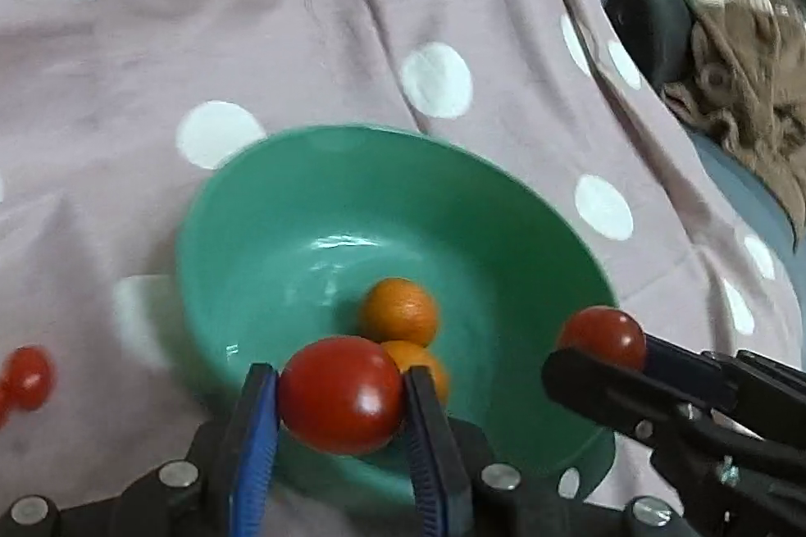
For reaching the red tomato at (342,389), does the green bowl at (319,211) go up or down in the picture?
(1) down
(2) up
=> (1)
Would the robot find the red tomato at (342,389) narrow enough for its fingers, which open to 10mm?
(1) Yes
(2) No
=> (2)
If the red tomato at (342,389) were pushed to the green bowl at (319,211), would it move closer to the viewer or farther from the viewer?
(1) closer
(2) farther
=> (2)
